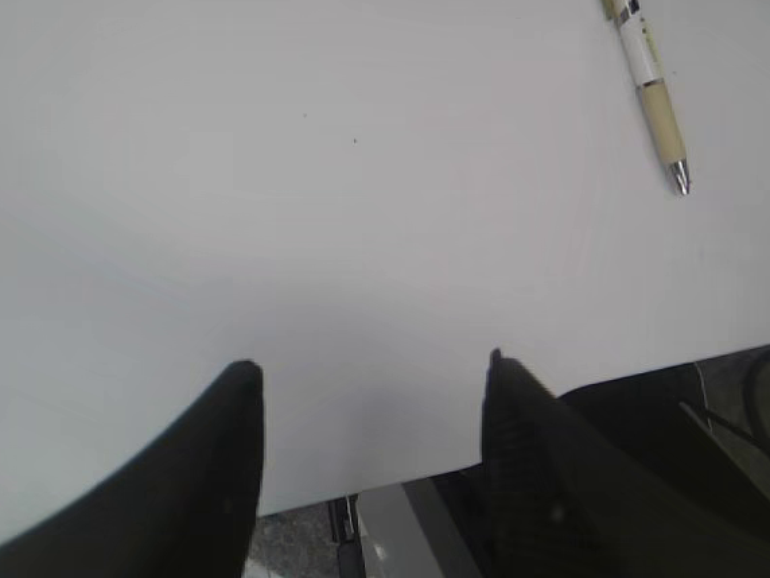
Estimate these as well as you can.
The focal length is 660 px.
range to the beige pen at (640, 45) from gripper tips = 25.6 centimetres
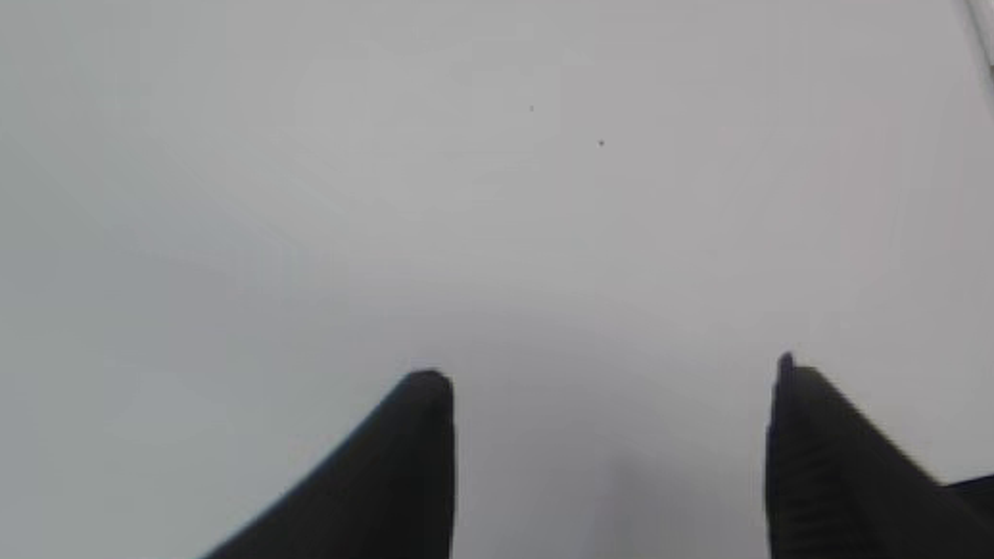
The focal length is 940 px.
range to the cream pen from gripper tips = 25.5 centimetres
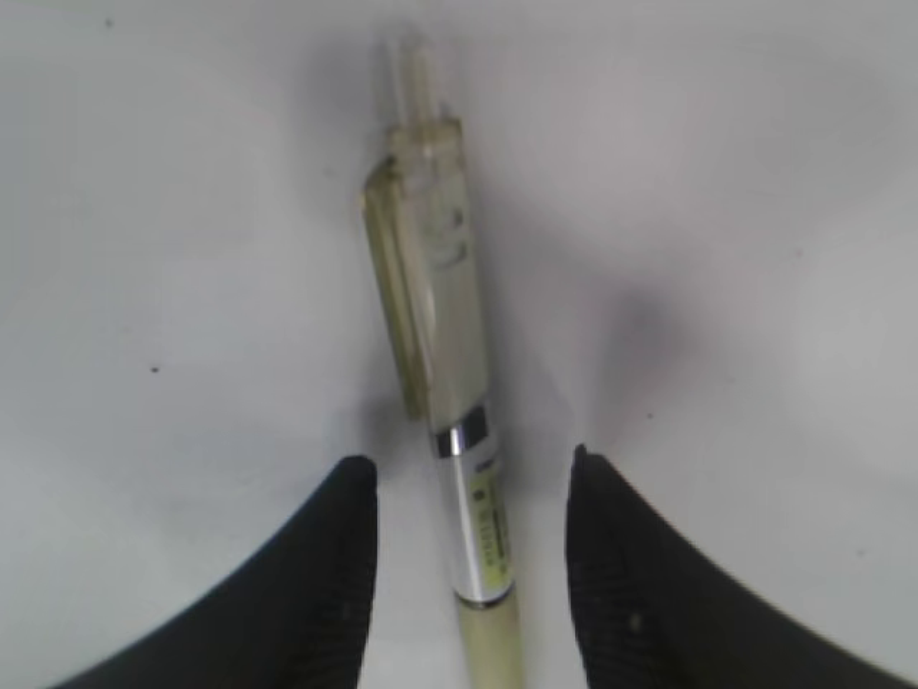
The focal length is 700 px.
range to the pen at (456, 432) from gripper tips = 1.6 centimetres
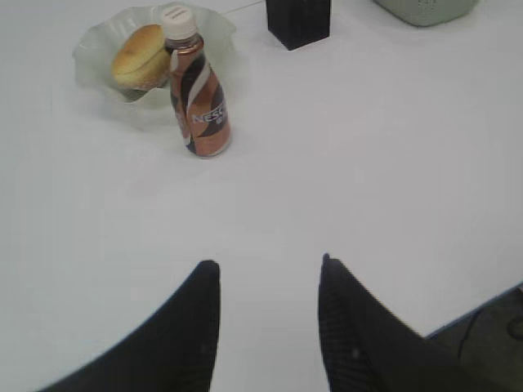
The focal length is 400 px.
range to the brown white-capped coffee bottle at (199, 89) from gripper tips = 31.9 centimetres
